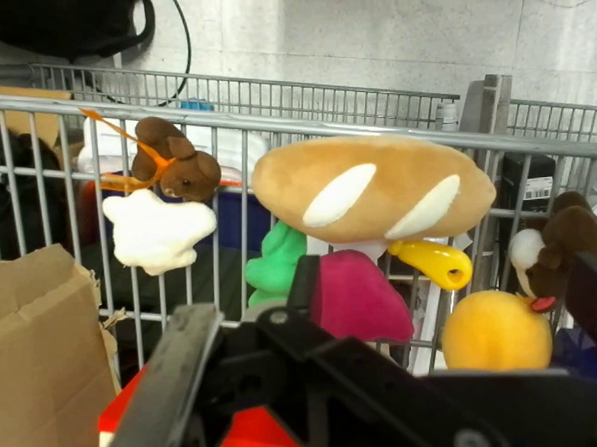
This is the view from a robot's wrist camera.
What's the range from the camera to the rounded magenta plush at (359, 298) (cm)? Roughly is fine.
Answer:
28 centimetres
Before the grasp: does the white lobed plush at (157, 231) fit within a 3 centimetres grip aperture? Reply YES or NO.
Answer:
NO
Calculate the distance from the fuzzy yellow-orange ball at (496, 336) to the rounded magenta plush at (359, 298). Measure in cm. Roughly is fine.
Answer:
8 centimetres
